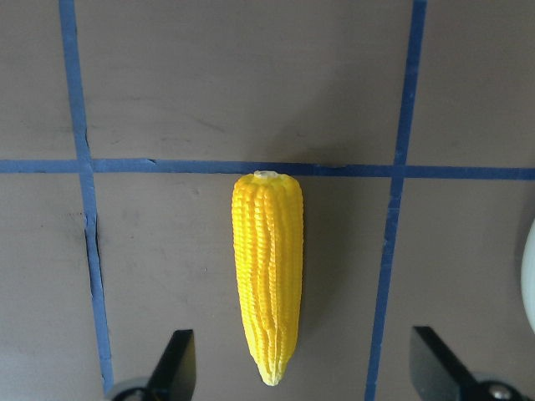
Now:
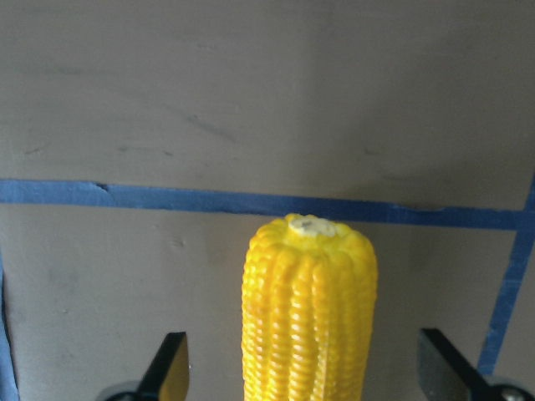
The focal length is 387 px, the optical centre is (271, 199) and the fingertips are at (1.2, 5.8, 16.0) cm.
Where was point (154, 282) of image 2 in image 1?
[182, 216]
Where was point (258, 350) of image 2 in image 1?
[240, 240]
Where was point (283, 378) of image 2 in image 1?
[254, 253]
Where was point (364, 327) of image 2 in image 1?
[295, 226]
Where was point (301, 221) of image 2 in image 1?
[260, 172]
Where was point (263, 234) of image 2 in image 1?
[241, 179]
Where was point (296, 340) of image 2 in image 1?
[258, 230]
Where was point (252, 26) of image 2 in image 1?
[230, 69]
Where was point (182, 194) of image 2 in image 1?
[197, 163]
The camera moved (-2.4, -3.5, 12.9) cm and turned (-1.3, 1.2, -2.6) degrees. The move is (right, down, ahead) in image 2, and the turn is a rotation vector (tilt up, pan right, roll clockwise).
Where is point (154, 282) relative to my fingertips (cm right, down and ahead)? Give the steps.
In image 1: (182, 216)
Lens distortion: small
Corrected for the turn = (182, 216) rotated by (1.3, -1.2, 2.6) degrees = (173, 203)
Parallax in y = 203 - 282 = -79 px
Pixels from centre = 203 - 199 = 4 px
Depth = (focal length * move down - pixels from centre * move ahead) / parallax = (387 * (-3.5) - 4 * 12.9) / (-79) = (-1354.5 - 51.6) / (-79) = -1406.1 / (-79) = 17.8 cm
Right of the camera = (x - centre x) * depth / focal length = (154 - 271) * 17.8 / 387 = -5.4 cm
Down from the camera = (y - centre y) * depth / focal length = (282 - 199) * 17.8 / 387 = 3.8 cm
From the fingertips = (right, down, depth) - fingertips = (-5.4, 3.8, 17.8) - (1.2, 5.8, 16.0) = (-6.6, -2.0, 1.8) cm
Would the fingertips close on that exact spot? no
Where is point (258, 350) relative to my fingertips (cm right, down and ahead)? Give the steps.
In image 1: (240, 240)
Lens distortion: small
Corrected for the turn = (240, 240) rotated by (1.3, -1.2, 2.6) degrees = (230, 230)
Parallax in y = 230 - 350 = -120 px
Pixels from centre = 230 - 199 = 31 px
Depth = (focal length * move down - pixels from centre * move ahead) / parallax = (387 * (-3.5) - 31 * 12.9) / (-120) = (-1354.5 - 399.9) / (-120) = -1754.4 / (-120) = 14.6 cm
Right of the camera = (x - centre x) * depth / focal length = (258 - 271) * 14.6 / 387 = -0.5 cm
Down from the camera = (y - centre y) * depth / focal length = (350 - 199) * 14.6 / 387 = 5.7 cm
From the fingertips = (right, down, depth) - fingertips = (-0.5, 5.7, 14.6) - (1.2, 5.8, 16.0) = (-1.7, -0.1, -1.4) cm
Would the fingertips close on that exact spot? yes
